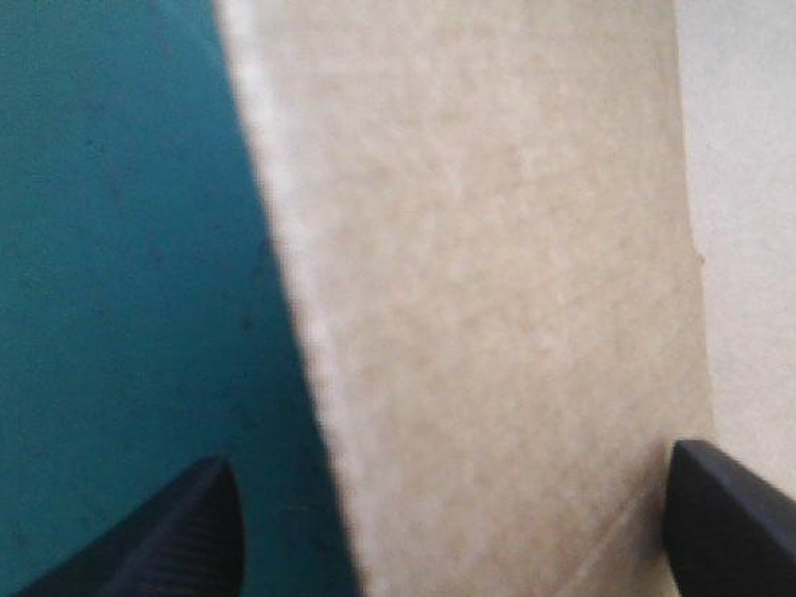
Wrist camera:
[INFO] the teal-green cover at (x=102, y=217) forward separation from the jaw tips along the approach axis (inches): 2.7
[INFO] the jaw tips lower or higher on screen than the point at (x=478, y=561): higher
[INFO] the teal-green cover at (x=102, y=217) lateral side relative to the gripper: left
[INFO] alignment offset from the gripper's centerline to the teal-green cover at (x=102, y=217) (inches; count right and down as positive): -3.2, -1.3
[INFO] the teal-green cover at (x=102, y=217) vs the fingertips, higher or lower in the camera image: higher
